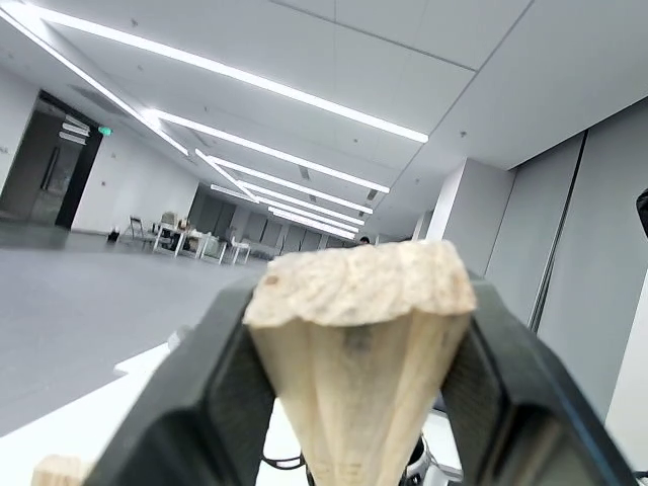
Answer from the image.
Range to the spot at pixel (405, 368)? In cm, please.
6.9 centimetres
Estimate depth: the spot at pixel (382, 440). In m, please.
0.083 metres
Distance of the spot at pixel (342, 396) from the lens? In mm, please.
73 millimetres
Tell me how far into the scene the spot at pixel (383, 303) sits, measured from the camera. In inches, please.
2.5 inches
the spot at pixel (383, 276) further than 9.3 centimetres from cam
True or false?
false
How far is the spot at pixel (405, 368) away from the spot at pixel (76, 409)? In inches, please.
31.1 inches
